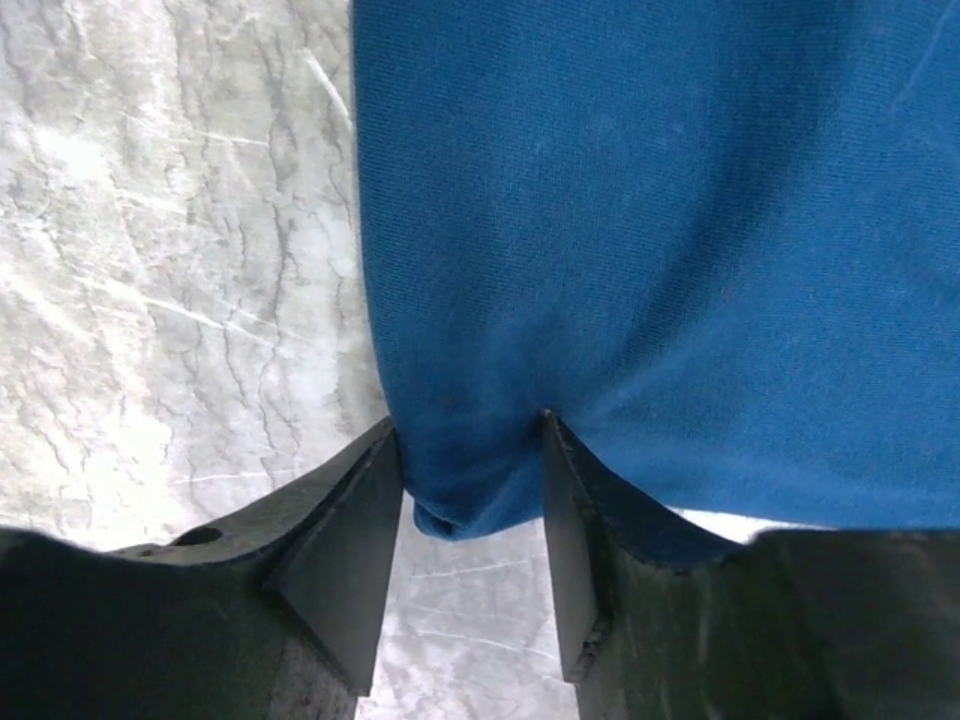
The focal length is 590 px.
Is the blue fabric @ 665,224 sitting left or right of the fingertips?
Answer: Right
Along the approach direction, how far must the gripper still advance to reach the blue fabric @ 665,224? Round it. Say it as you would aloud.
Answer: One inch
